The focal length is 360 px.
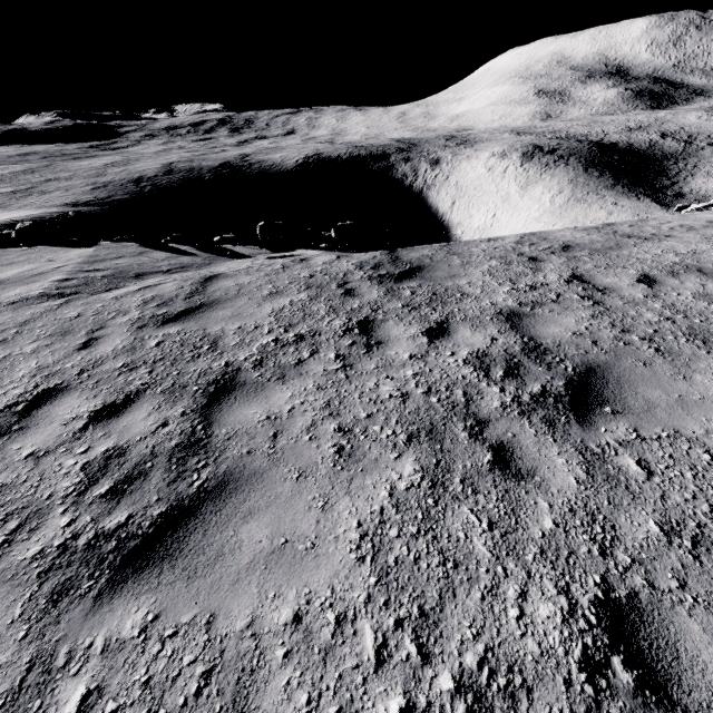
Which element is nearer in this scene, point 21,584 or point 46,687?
point 46,687

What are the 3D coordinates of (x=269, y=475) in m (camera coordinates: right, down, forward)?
(-0.76, 1.04, 3.11)

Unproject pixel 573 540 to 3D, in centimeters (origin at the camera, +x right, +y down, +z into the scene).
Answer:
(152, 130, 251)

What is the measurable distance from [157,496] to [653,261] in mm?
9021

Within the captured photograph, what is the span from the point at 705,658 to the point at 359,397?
2.98 meters

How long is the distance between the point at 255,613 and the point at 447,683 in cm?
117

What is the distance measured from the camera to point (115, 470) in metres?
3.24

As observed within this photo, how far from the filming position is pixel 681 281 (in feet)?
19.8

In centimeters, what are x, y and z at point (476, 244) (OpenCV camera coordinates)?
(295, -276, 878)

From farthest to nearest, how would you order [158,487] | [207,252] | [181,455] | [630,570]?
[207,252], [181,455], [158,487], [630,570]

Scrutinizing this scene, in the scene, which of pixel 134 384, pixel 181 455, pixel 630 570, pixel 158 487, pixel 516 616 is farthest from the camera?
pixel 134 384

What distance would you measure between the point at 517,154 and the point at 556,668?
89.4 m

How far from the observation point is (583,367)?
4.18 m

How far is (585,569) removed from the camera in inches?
92.4

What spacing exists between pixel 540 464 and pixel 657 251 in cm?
734

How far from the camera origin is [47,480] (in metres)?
3.19

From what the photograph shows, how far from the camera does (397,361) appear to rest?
176 inches

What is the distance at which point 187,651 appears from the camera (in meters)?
2.09

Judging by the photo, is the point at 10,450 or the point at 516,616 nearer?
the point at 516,616

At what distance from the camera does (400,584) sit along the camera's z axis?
7.64 feet

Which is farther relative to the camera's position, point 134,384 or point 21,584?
point 134,384

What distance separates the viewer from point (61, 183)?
75688 mm

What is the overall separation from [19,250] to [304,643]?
14047mm
